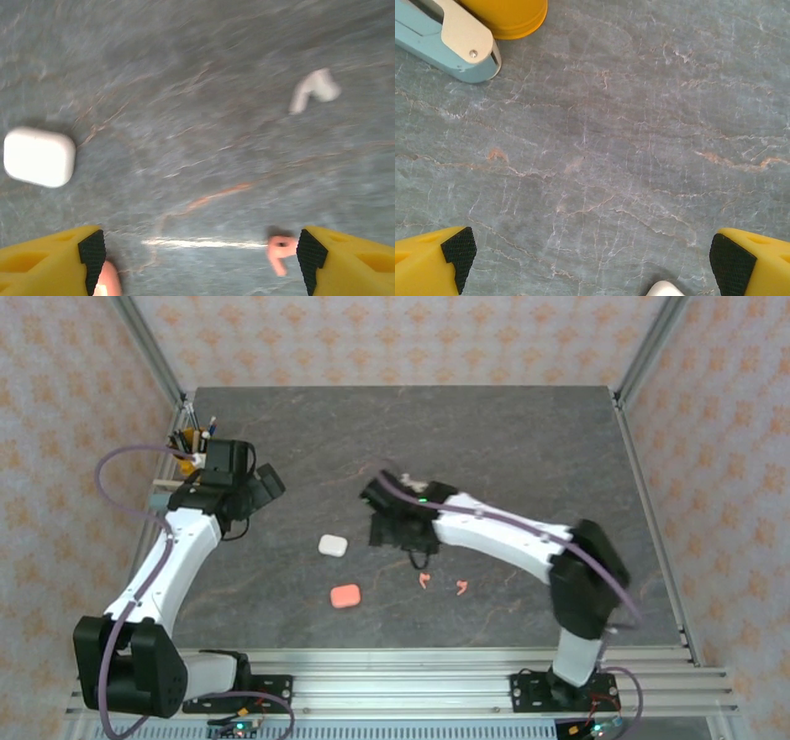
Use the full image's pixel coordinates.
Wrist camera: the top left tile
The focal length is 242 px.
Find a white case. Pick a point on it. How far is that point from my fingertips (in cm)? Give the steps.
Where the fingertips would meet: pixel (200, 236), depth ≈ 9.3 cm
White case: pixel (38, 157), depth ≈ 19.2 cm
Forward = object depth - fingertip depth = 19.2 - 9.3 = 9.9 cm
Right of the fingertips ≈ -13.0 cm
Down from the fingertips ≈ -2.6 cm
Distance = sqrt(forward^2 + right^2 + down^2) = sqrt(9.9^2 + (-13.0)^2 + (-2.6)^2) = 16.5 cm
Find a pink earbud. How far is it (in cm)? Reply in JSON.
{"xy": [281, 249], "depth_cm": 17.2}
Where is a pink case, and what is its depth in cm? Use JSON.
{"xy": [108, 280], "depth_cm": 19.5}
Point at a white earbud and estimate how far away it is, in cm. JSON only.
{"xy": [314, 89], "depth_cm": 16.2}
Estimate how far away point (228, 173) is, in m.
0.19
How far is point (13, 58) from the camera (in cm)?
21.1
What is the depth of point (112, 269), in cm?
20.2
